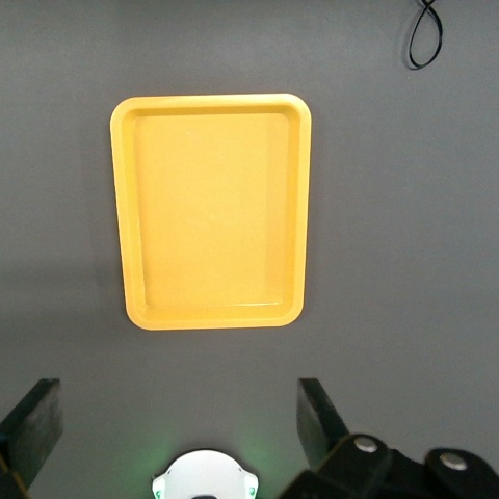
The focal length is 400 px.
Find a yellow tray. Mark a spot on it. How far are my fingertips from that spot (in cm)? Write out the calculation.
Where the fingertips would meet: pixel (171, 397), depth ~ 16.4 cm
Yellow tray: pixel (212, 166), depth ~ 57.0 cm
Ahead = object depth - fingertip depth = 57.0 - 16.4 = 40.6 cm
Right of the fingertips ~ 3.1 cm
Down from the fingertips ~ -17.9 cm
Total distance = sqrt(ahead**2 + right**2 + down**2) = sqrt(40.6**2 + 3.1**2 + (-17.9)**2) = 44.5 cm
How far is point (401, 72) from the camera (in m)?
0.54
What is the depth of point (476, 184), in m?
0.58
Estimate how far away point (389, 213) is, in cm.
59.2
